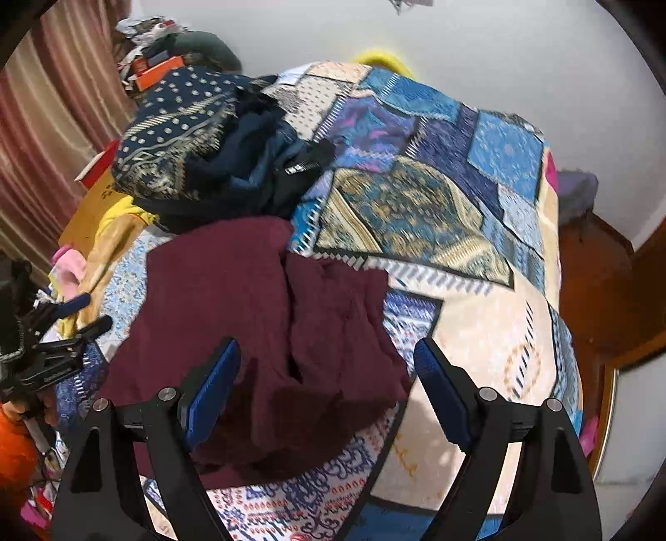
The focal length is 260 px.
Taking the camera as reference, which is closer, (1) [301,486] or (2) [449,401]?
(2) [449,401]

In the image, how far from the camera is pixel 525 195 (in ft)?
1.387

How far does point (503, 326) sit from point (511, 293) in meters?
0.038

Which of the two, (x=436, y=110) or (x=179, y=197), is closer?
(x=179, y=197)

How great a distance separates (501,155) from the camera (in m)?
0.429

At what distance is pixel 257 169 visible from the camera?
0.961 feet

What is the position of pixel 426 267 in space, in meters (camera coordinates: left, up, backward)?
(-0.098, 0.007, -0.236)

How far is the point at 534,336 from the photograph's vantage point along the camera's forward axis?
0.186m

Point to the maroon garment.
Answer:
(267, 333)

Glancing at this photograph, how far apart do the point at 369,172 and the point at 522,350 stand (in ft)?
0.899

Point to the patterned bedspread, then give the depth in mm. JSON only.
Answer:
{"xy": [458, 208], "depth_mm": 300}

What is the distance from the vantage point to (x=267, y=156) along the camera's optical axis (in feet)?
1.009

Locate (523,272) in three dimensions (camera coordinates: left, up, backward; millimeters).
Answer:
(-328, 5, -331)

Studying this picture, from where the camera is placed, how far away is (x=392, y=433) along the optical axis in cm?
16.5

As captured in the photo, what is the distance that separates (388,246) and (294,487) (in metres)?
0.235

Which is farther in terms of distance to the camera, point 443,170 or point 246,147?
point 443,170

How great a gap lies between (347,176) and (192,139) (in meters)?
0.213

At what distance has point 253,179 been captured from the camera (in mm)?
282

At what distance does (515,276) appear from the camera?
21.8cm
